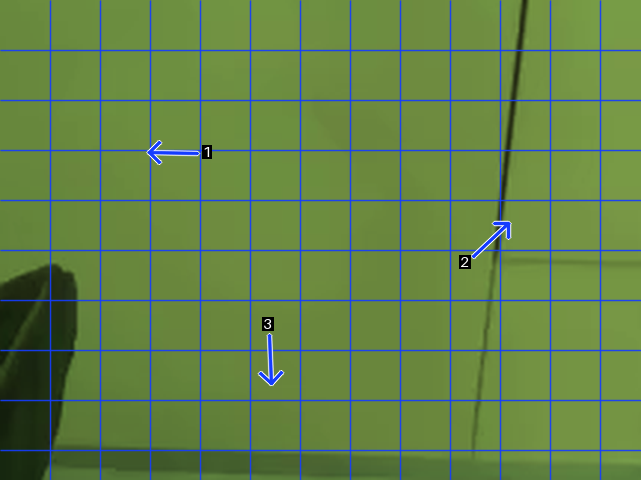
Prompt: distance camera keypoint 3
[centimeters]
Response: 73.3 cm

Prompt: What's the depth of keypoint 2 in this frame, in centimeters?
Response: 57.4 cm

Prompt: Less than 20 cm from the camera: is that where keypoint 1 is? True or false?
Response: False

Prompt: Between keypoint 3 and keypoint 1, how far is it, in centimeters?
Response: 24.5 cm

